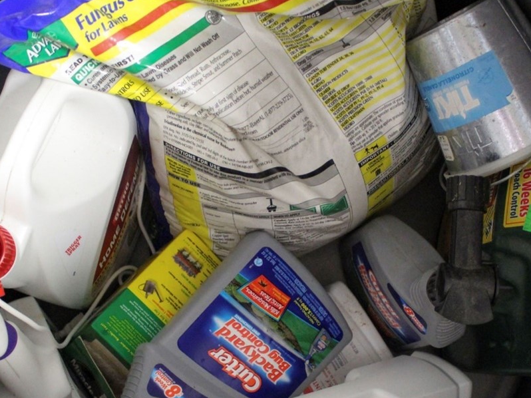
Euclidean distance the white plastic jug seen at column 49, row 193 to the metal can seen at column 492, row 88 (cm):
43.1
the white plastic jug seen at column 49, row 193 camera depth (cm):
80.4
3D dist the point at column 115, row 297 to the point at column 471, row 111 (cm):
40.2
